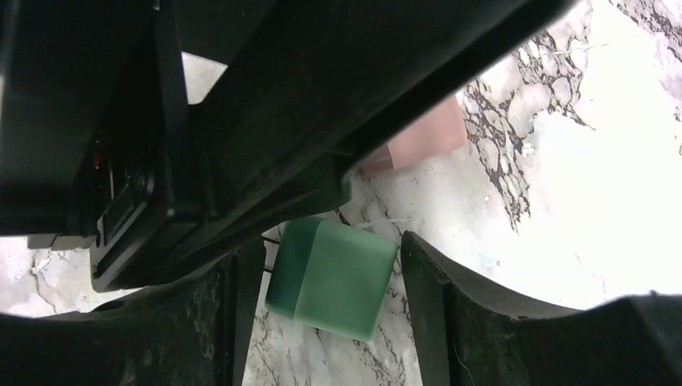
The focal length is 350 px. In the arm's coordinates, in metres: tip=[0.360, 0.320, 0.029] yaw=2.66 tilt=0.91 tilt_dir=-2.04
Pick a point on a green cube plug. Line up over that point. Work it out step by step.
Green cube plug: at (331, 277)
Going straight down, the gripper lands at: (330, 239)
Gap right in the picture ~ 0.001 m
Gap up in the picture ~ -0.013 m
Picture right, in the arm's axes = (cos(yaw), sin(yaw)) = (cos(2.66), sin(2.66)) = (-0.886, 0.463)
Picture up, in the arm's axes = (-sin(yaw), cos(yaw)) = (-0.463, -0.886)
Move = gap right * picture right + gap up * picture up = 0.001 * (-0.886, 0.463) + (-0.013) * (-0.463, -0.886) = (0.005, 0.012) m
Goal = tip + move = (0.360, 0.320) + (0.005, 0.012) = (0.365, 0.332) m
Length of the move = sqrt(0.005**2 + 0.012**2) = 0.013 m
Lined up before the move (within 0.02 m)? 0.013 < 0.02, so yes
